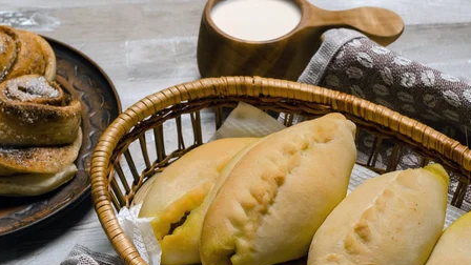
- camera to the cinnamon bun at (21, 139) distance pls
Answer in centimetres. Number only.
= 75.5
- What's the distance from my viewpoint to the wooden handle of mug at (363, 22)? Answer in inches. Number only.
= 30.8
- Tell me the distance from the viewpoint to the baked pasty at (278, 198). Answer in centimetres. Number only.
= 62.2
